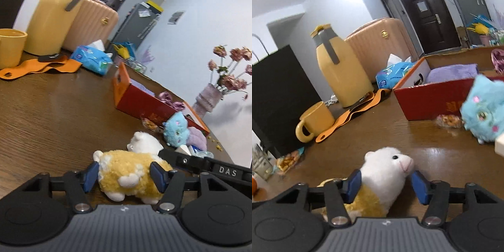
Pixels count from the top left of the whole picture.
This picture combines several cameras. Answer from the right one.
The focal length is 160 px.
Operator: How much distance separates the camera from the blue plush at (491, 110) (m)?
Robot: Roughly 0.159 m.
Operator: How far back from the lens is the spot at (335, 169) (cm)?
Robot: Its depth is about 28.6 cm.
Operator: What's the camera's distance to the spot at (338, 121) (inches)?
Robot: Roughly 18.5 in.
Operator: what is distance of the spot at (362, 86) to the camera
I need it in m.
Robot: Around 0.536 m.
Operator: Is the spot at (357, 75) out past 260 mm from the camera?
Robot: yes
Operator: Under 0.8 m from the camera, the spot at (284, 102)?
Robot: yes
